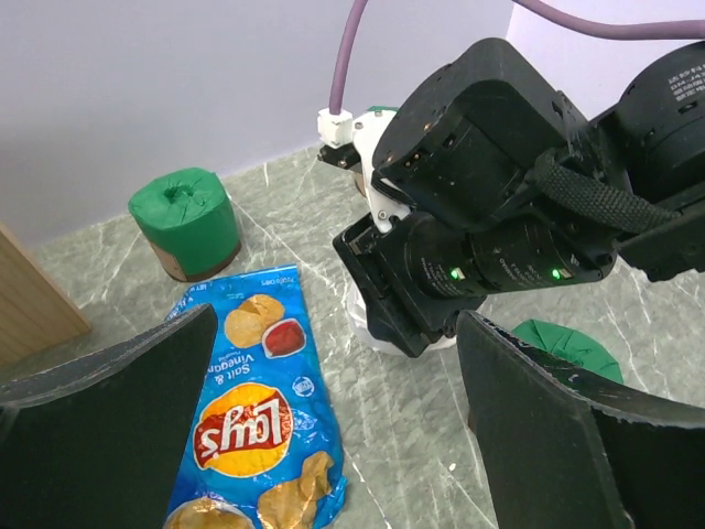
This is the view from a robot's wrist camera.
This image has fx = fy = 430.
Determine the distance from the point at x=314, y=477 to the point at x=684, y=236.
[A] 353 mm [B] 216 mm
[A]
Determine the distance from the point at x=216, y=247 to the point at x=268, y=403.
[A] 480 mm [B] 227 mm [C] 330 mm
[B]
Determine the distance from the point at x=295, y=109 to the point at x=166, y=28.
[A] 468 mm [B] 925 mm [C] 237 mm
[C]
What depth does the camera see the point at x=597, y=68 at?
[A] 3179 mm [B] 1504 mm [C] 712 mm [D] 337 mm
[C]
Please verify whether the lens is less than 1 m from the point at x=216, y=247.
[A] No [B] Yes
[B]
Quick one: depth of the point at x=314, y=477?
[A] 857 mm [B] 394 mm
[B]
